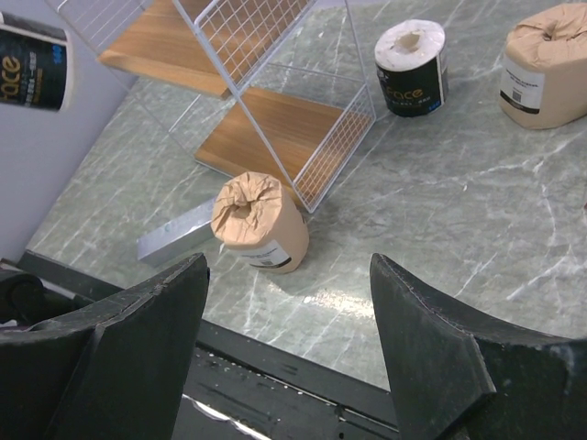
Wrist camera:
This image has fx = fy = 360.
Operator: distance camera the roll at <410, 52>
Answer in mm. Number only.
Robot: 500
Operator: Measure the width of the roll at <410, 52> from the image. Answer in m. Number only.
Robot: 0.098
